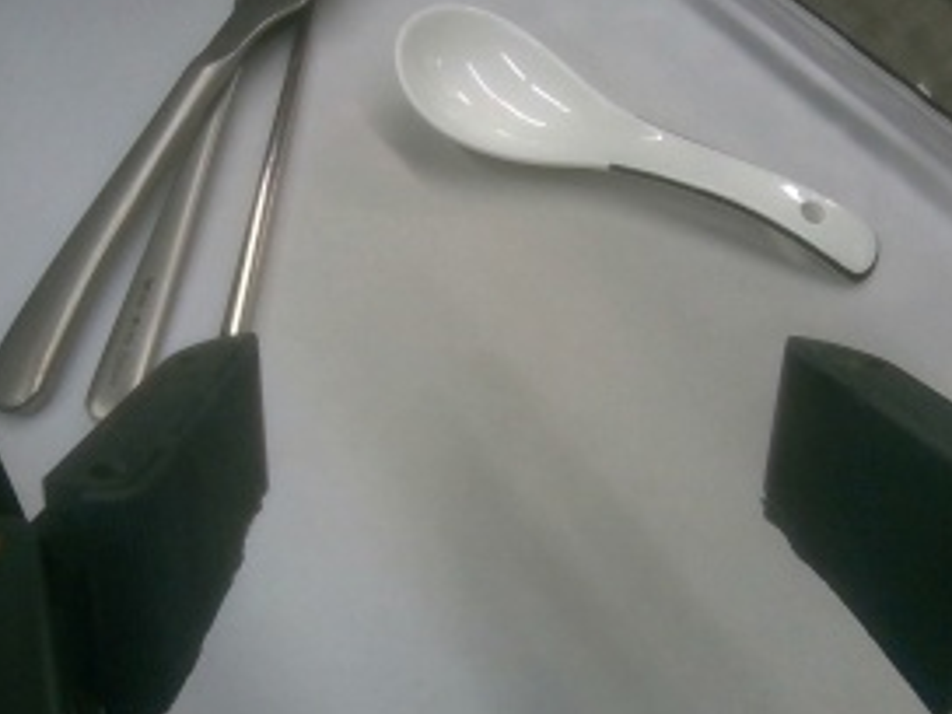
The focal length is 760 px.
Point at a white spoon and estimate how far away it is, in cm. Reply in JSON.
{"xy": [491, 89], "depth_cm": 21.1}
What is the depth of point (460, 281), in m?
0.195
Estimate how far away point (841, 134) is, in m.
0.209
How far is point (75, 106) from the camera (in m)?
0.228
